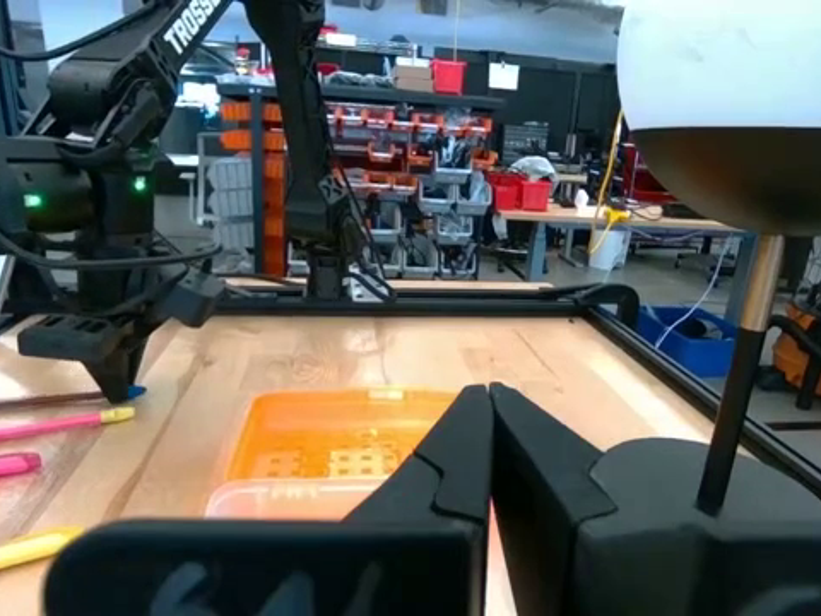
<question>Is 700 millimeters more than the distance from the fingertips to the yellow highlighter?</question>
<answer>yes</answer>
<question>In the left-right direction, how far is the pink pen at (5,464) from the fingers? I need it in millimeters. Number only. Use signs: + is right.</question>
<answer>-307</answer>
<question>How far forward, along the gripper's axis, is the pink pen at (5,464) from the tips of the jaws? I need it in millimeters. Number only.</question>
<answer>221</answer>
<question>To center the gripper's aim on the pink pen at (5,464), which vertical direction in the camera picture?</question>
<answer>down</answer>
